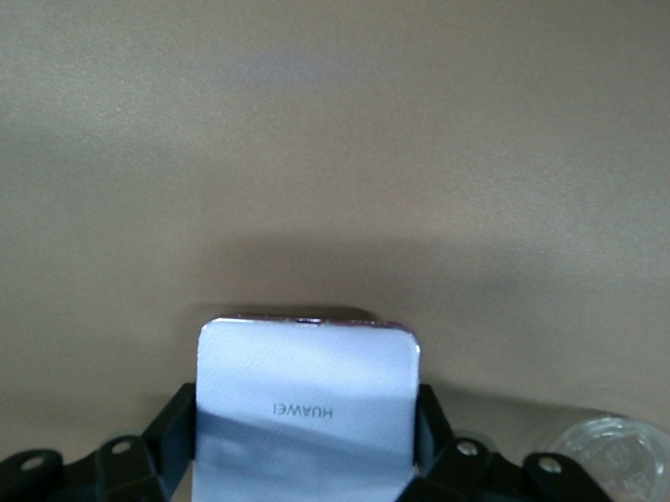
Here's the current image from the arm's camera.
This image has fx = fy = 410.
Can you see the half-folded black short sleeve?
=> no
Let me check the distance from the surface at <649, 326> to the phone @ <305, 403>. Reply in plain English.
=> About 147 mm apart.
